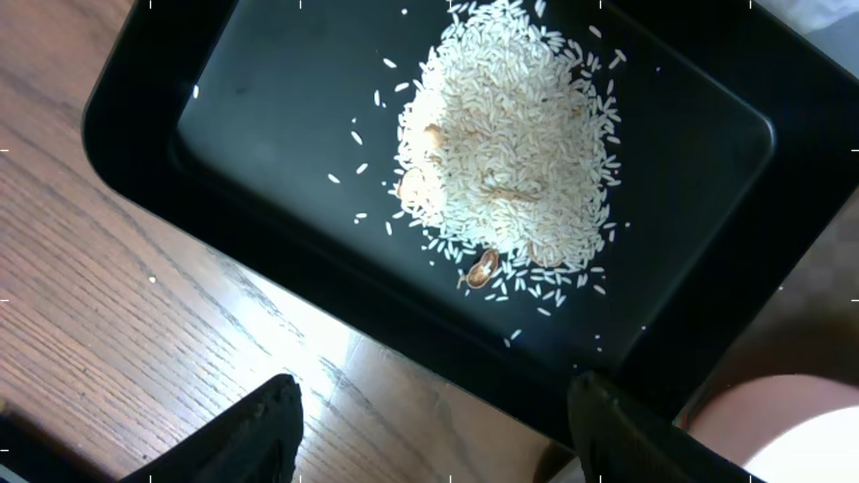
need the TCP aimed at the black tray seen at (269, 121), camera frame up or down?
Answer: up
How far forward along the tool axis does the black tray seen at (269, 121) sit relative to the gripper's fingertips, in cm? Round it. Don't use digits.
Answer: thirteen centimetres
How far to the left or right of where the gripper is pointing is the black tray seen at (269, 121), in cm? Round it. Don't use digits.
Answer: left: eight centimetres
